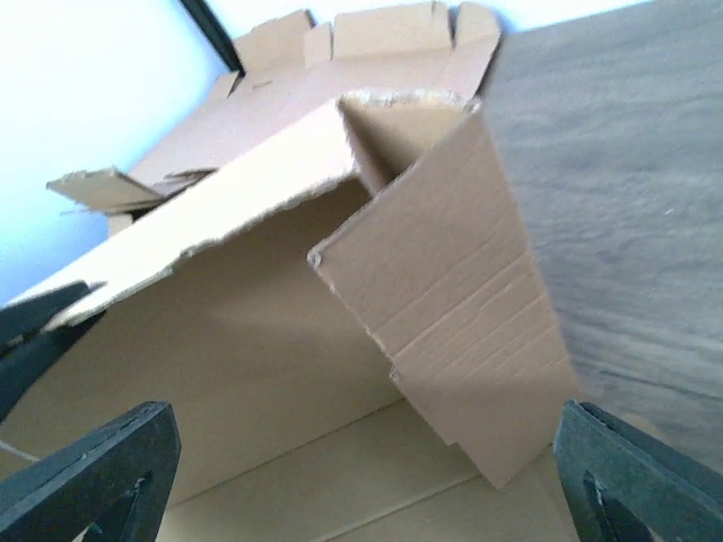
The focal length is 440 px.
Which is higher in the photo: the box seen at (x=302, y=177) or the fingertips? In the photo, the box seen at (x=302, y=177) appears higher than the fingertips.
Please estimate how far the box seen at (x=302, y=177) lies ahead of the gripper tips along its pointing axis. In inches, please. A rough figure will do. The box seen at (x=302, y=177): 2 in.
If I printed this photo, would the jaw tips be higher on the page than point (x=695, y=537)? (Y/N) Y.
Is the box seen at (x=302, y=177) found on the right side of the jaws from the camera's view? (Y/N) N.
